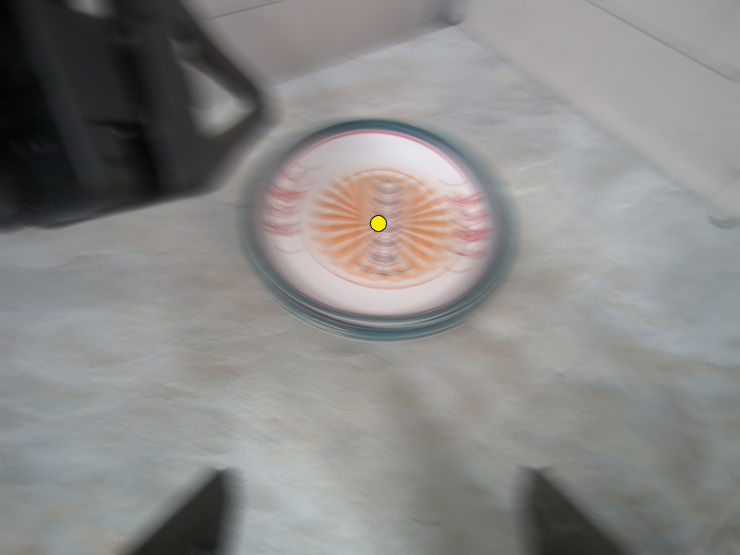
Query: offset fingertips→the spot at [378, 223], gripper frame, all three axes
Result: right by 0 in, up by 1 in, forward by 7 in
